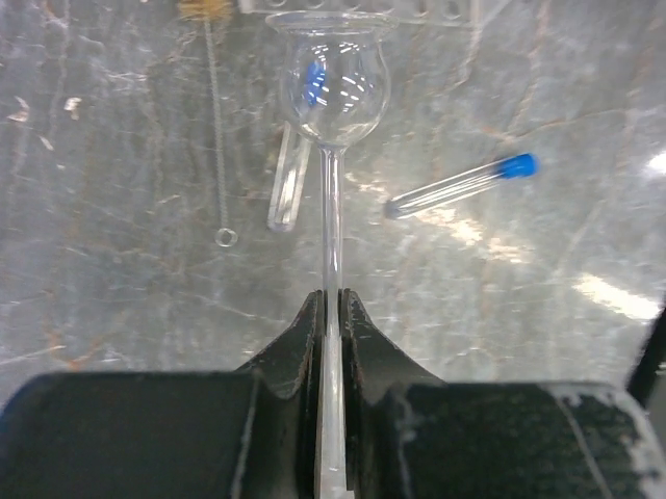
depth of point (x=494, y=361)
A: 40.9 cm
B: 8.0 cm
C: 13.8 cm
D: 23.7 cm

D

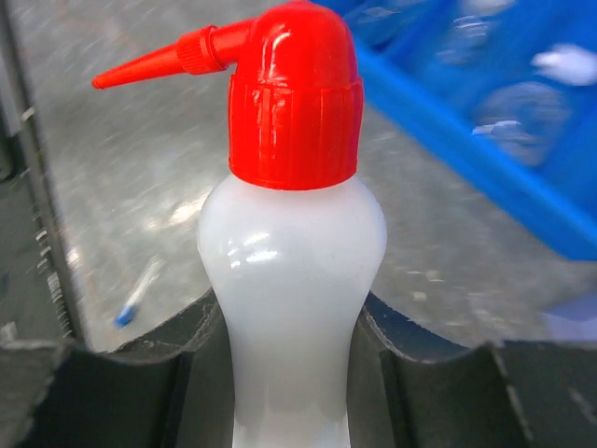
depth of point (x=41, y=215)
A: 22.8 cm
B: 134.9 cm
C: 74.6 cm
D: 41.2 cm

D

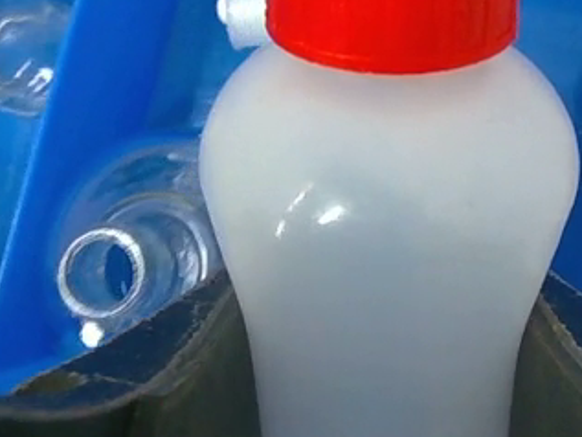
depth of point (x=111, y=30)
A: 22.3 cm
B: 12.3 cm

A

